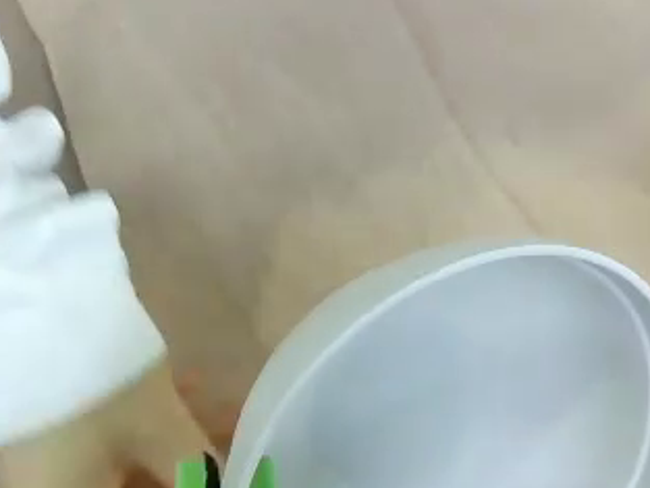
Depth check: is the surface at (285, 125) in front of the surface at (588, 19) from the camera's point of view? Yes
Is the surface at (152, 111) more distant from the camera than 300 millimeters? Yes
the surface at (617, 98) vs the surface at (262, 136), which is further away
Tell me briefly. The surface at (617, 98) is deeper.
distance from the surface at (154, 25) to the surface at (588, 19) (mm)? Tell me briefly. Roughly 320 millimeters.
